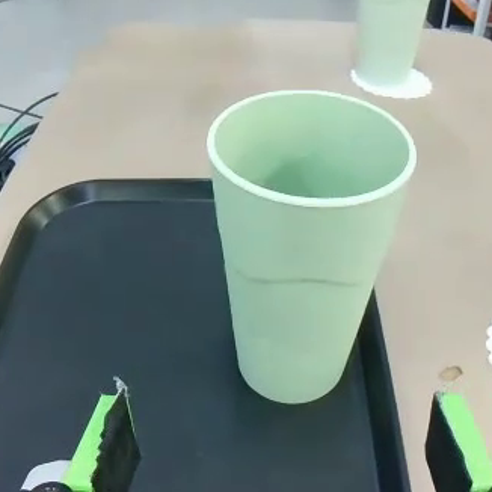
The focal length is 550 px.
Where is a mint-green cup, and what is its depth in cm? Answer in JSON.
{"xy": [314, 166], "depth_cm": 27.4}
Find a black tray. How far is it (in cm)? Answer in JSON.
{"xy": [254, 489], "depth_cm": 27.1}
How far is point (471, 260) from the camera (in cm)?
40.2
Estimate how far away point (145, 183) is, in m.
0.433
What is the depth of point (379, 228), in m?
0.212
